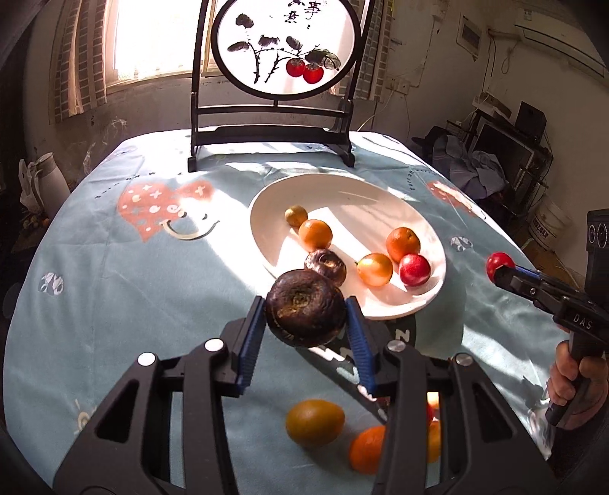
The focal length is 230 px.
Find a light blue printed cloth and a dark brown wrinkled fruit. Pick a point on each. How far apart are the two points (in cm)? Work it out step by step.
Light blue printed cloth: at (126, 289), depth ~ 19.0 cm
Dark brown wrinkled fruit: at (304, 306), depth ~ 11.1 cm
Difference across the image ~ 18.9 cm
Depth difference = 19.0 - 11.1 = 7.9 cm
Straight-line distance = sqrt(difference across the image**2 + depth difference**2) = sqrt(18.9**2 + 7.9**2) = 20.5 cm
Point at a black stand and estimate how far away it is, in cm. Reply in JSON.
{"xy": [272, 137], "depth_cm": 48.1}
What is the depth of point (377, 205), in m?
0.371
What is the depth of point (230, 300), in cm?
21.4
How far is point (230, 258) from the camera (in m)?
0.254
